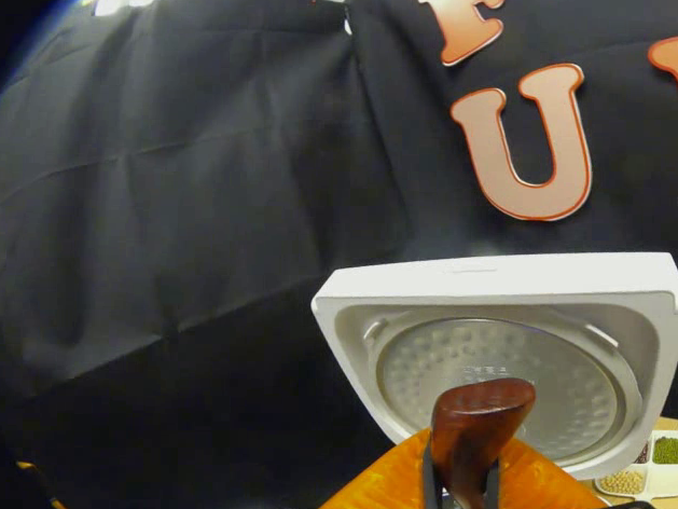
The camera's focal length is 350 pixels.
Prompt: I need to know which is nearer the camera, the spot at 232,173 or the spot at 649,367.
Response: spot at 649,367

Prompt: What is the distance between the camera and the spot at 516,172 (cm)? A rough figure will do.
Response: 56

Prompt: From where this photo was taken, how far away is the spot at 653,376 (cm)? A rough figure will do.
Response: 11

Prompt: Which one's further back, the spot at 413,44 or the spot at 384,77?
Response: spot at 384,77

